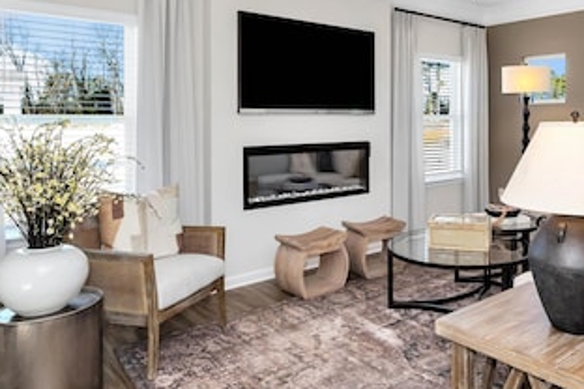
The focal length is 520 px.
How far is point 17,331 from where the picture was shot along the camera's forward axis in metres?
2.47

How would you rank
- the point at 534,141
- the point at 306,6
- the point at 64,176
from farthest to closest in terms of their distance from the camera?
the point at 306,6 > the point at 64,176 > the point at 534,141

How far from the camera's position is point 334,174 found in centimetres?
488

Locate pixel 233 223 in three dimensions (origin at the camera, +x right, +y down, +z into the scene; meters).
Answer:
(-0.43, 0.20, 4.39)

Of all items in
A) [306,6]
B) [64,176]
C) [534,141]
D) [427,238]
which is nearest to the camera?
[534,141]

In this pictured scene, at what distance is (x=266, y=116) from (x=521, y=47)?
3354 mm

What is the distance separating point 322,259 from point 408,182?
1662 millimetres

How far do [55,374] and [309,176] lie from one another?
2629 mm

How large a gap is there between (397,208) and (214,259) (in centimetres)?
250

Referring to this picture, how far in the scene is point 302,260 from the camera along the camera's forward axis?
398cm

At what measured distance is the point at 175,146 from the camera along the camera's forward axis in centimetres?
408

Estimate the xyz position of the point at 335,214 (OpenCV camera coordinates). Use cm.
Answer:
(44, 16, 489)

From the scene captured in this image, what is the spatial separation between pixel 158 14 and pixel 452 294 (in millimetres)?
3012

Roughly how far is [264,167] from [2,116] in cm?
182

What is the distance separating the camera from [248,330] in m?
3.54

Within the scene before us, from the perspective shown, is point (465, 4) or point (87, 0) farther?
point (465, 4)

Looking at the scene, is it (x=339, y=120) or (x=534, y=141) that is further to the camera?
(x=339, y=120)

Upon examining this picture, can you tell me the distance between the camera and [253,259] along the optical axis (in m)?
4.51

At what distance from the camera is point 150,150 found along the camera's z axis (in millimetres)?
3991

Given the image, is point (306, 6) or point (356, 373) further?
point (306, 6)

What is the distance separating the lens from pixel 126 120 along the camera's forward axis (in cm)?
398

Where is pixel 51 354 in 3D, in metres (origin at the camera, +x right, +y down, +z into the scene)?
(-0.97, 0.64, 2.53)

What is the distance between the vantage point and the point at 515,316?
5.90ft
